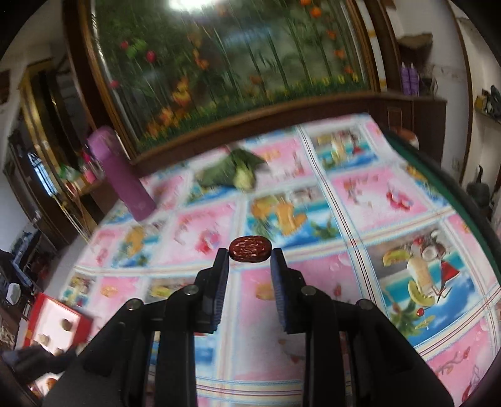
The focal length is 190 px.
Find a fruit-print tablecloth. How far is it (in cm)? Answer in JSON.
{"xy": [391, 193], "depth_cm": 23.1}
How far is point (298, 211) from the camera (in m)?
0.270
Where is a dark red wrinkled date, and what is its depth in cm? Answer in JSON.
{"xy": [249, 248], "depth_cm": 12.1}
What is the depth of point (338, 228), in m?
0.222
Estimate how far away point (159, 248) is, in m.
0.302
